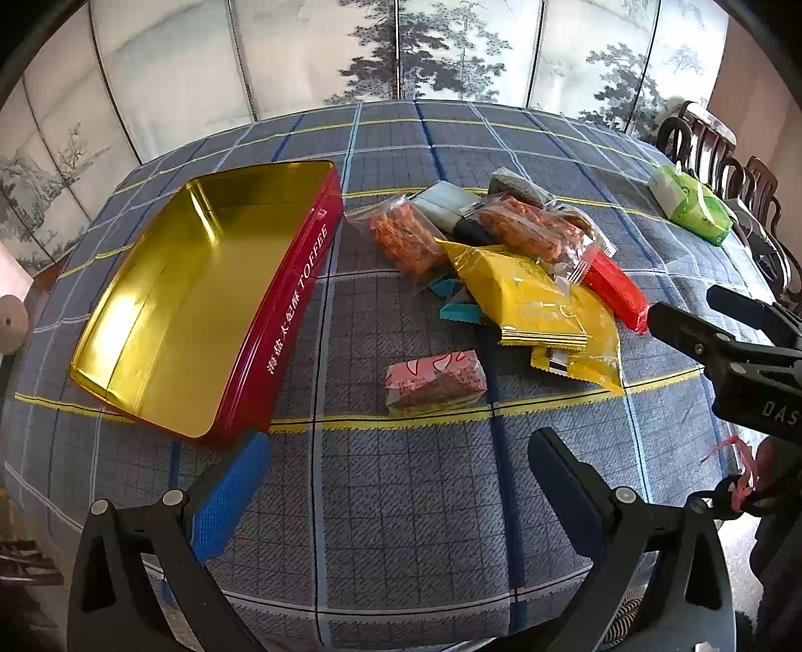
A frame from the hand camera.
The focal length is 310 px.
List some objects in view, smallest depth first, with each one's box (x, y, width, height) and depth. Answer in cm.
- pink wrapped snack: [385, 350, 102, 67], 14.7 cm
- yellow snack packet: [438, 241, 149, 109], 15.3 cm
- yellow snack packet: [530, 284, 95, 112], 16.4 cm
- red snack packet: [582, 251, 67, 84], 19.3 cm
- red gold box: [70, 160, 273, 287], 19.9 cm

